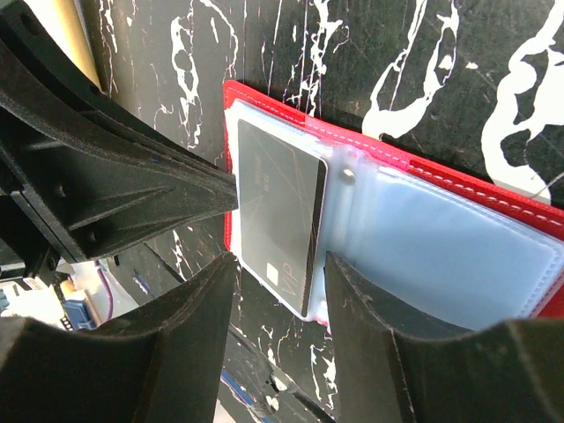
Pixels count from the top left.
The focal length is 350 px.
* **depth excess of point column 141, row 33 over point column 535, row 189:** 0.118 m
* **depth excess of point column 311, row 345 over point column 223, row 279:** 0.082 m
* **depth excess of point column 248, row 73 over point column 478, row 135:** 0.058 m
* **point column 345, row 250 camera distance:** 0.140 m
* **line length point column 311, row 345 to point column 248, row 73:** 0.149 m
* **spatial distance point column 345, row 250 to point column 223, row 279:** 0.051 m
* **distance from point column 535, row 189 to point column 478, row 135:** 0.021 m
